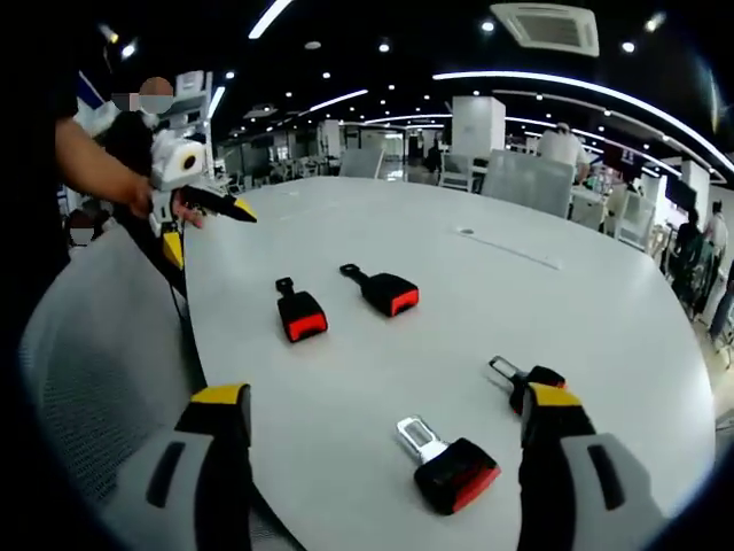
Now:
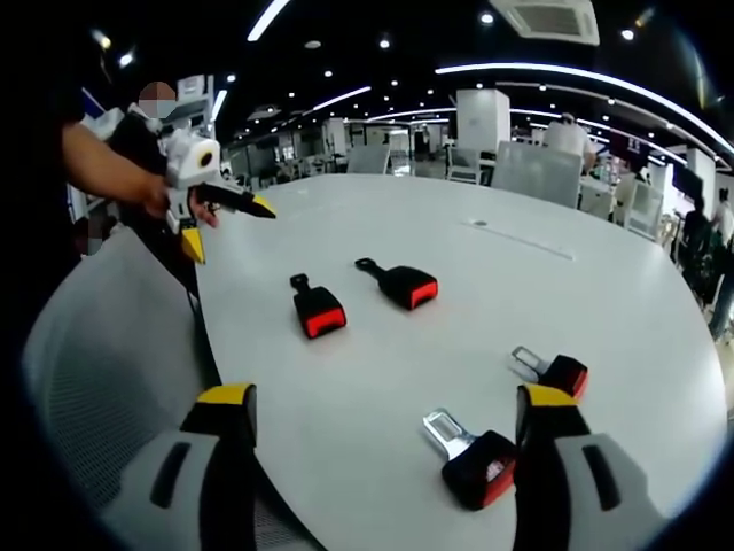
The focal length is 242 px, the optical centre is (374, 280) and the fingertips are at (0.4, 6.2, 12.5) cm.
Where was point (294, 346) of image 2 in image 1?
[276, 349]
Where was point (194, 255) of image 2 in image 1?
[174, 260]
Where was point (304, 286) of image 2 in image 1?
[289, 290]
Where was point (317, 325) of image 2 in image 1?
[298, 329]
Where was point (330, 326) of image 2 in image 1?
[312, 331]
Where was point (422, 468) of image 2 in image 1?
[396, 473]
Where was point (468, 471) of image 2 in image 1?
[440, 477]
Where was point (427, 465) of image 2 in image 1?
[400, 470]
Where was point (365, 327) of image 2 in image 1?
[346, 333]
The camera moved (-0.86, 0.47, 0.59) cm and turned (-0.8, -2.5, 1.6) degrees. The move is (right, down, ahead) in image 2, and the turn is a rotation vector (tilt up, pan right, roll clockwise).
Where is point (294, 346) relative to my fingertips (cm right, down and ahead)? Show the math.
In image 1: (276, 349)
Lens distortion: small
With the camera's turn undone = (276, 349) rotated by (0.8, 2.5, -1.6) degrees = (290, 347)
Disparity in x = 290 - 294 = -4 px, too small to triangulate
Estimated depth ~ 25.1 cm
Right of the camera ~ -9.0 cm
Down from the camera ~ 7.2 cm
From the fingertips = (right, down, depth) - fingertips = (-9.0, 7.2, 25.1) - (0.4, 6.2, 12.5) = (-9.4, 1.0, 12.6) cm
Between the fingers? no
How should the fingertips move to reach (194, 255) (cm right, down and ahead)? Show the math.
In image 1: (174, 260)
Lens distortion: too large to triangulate
Estimated depth ~ 21.8 cm
Right of the camera ~ -20.5 cm
Down from the camera ~ -2.9 cm
From the fingertips = (right, down, depth) - fingertips = (-20.5, -2.9, 21.8) - (0.4, 6.2, 12.5) = (-20.9, -9.1, 9.3) cm
Between the fingers? no
